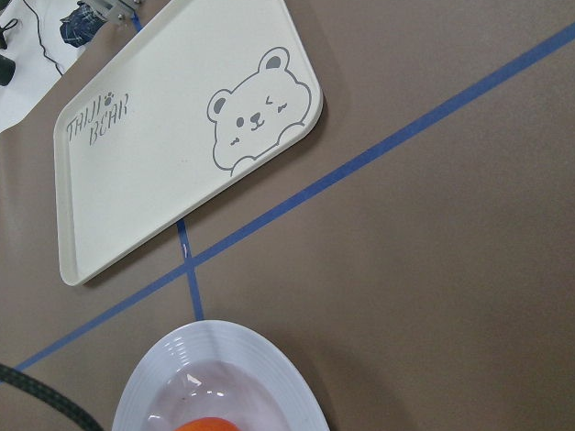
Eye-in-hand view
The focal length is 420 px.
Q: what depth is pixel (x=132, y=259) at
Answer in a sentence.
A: In camera coordinates, pixel (x=132, y=259) has a depth of 0.458 meters.
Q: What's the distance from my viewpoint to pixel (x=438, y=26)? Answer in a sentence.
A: In camera coordinates, pixel (x=438, y=26) has a depth of 0.314 meters.
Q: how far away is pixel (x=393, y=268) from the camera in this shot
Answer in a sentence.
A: Seen from the camera, pixel (x=393, y=268) lies at a depth of 0.295 meters.
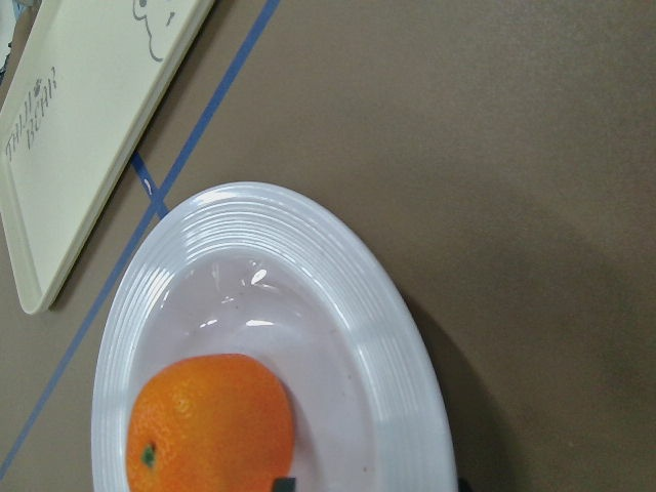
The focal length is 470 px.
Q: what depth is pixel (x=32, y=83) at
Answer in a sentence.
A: In camera coordinates, pixel (x=32, y=83) has a depth of 0.500 meters.
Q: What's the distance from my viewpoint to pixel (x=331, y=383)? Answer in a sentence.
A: In camera coordinates, pixel (x=331, y=383) has a depth of 0.191 meters.
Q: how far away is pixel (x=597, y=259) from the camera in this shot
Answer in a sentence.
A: Seen from the camera, pixel (x=597, y=259) lies at a depth of 0.148 meters.
